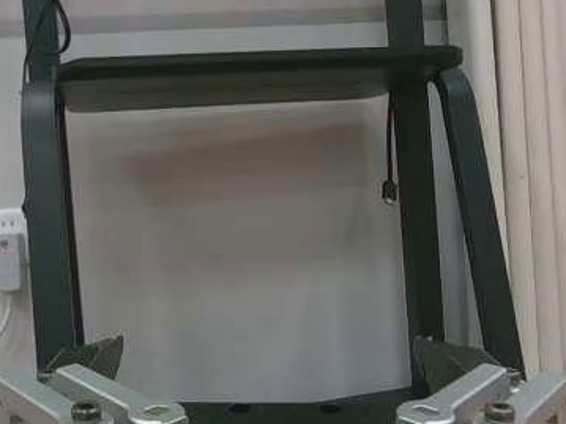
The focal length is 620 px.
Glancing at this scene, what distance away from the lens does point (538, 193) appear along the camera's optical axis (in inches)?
37.27

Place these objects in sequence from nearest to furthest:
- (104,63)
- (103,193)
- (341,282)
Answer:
(104,63) < (103,193) < (341,282)

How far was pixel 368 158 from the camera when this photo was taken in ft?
3.413

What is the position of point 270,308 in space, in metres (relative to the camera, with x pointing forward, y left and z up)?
(1.010, 0.022, -0.157)

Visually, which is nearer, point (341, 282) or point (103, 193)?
point (103, 193)

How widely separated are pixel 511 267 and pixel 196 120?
0.528 metres

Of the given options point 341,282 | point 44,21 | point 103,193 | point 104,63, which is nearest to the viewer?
point 104,63

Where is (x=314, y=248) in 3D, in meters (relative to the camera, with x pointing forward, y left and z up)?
(1.024, -0.050, -0.060)

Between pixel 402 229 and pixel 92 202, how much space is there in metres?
0.479

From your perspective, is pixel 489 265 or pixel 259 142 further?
pixel 259 142

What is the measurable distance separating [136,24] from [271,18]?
8.47 inches

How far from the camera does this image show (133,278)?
95.3 cm

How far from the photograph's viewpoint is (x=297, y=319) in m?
1.022

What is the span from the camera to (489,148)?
0.940m

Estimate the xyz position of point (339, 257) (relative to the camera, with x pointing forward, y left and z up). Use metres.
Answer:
(1.036, -0.092, -0.076)

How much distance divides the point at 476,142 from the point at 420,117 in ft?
0.462

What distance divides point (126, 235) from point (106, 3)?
35.8 cm

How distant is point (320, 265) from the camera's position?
1028 millimetres

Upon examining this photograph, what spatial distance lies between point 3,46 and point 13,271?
1.105ft

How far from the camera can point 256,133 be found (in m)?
0.989

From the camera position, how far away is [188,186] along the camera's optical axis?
0.967 meters

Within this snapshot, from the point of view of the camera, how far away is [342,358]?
3.429ft
